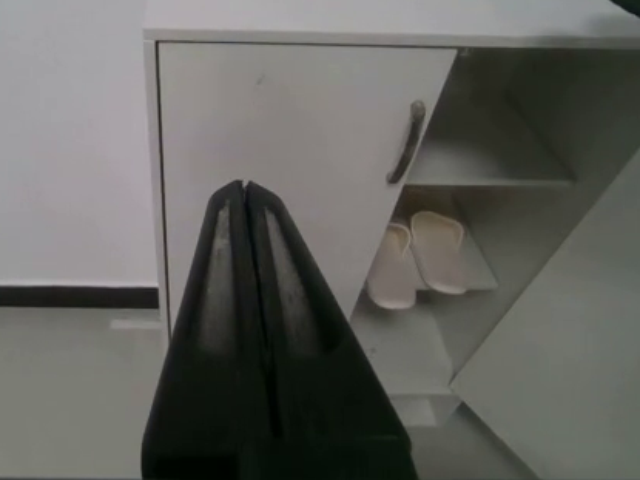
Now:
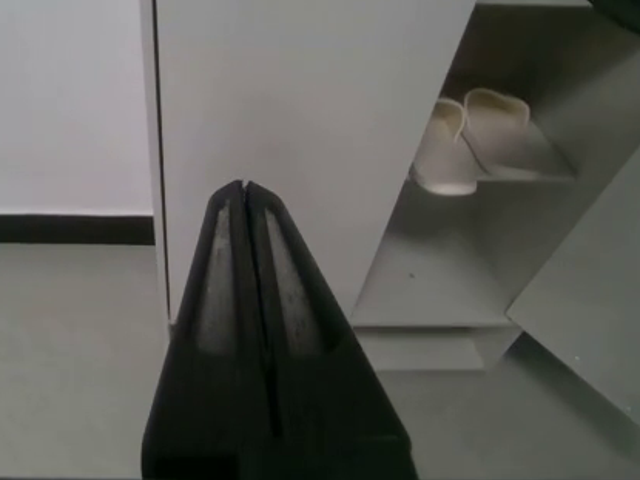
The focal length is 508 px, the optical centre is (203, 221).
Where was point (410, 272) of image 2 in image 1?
[373, 345]
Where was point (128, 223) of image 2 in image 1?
[135, 292]
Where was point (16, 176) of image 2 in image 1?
[42, 257]
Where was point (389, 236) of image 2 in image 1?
[356, 312]
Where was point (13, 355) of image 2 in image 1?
[42, 411]
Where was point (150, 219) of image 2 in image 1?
[155, 289]
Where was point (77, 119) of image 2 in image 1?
[96, 217]
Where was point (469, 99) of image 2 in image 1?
[415, 220]
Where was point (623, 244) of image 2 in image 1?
[528, 348]
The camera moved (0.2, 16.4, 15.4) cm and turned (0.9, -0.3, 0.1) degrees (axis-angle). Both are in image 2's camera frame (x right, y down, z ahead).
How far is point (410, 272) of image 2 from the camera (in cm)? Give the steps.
Same point in image 1: (373, 345)
Lens distortion: small
Without the rotation = (373, 345) rotated by (-0.9, 0.3, -0.1) degrees = (377, 353)
Disparity in y = 353 - 272 = 81 px
Pixels from centre = 353 - 221 = 132 px
Depth = (focal length * move down - pixels from centre * move ahead) / disparity = (508 * 16.4 - 132 * 15.4) / 81 = (8331.2 - 2032.8) / 81 = 6298.4 / 81 = 77.8 cm
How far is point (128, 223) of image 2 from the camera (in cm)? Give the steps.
Same point in image 1: (135, 292)
Lens distortion: small
Without the rotation = (135, 292) rotated by (-0.9, 0.3, -0.1) degrees = (138, 300)
Disparity in y = 300 - 223 = 77 px
Pixels from centre = 300 - 221 = 79 px
Depth = (focal length * move down - pixels from centre * move ahead) / disparity = (508 * 16.4 - 79 * 15.4) / 77 = (8331.2 - 1216.6) / 77 = 7114.6 / 77 = 92.4 cm
